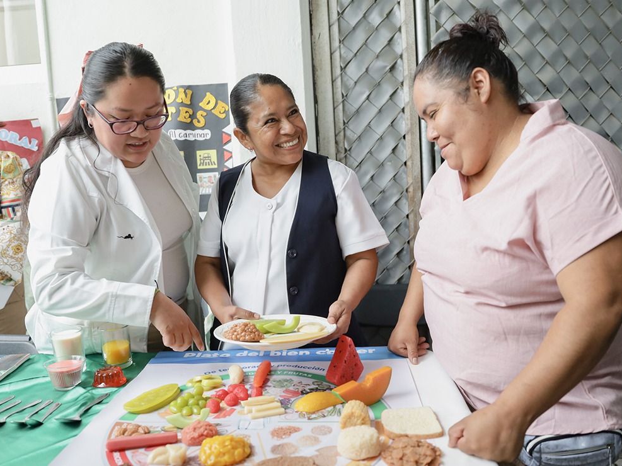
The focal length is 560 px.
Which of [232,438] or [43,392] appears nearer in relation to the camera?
[232,438]

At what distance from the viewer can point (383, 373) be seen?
1357 millimetres

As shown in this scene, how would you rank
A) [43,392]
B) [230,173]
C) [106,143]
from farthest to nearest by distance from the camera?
[230,173], [106,143], [43,392]

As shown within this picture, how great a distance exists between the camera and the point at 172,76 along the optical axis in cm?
324

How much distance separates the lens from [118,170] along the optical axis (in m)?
1.85

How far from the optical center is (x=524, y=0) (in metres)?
2.87

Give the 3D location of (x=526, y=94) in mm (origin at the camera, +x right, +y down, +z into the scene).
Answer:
(1105, -713, 2932)

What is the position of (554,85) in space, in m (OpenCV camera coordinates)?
(1.25, -0.76, 2.93)

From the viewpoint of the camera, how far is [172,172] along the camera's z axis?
209cm

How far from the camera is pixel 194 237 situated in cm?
219

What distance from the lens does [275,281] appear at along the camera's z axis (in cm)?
199

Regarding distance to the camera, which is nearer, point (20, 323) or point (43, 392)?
point (43, 392)

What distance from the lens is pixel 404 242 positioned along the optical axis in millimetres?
3084

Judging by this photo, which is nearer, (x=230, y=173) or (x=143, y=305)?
(x=143, y=305)

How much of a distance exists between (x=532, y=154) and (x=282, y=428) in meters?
0.79

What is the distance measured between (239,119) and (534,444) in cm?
139

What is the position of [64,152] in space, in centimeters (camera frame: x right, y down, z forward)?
(-79, -26, 177)

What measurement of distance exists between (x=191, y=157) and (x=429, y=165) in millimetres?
1352

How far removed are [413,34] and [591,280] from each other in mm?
2176

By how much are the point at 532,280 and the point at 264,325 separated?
73cm

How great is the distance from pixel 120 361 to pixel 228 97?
1957 millimetres

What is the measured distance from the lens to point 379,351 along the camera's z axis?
67.0 inches

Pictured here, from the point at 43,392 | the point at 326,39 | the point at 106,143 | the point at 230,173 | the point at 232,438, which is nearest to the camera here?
the point at 232,438
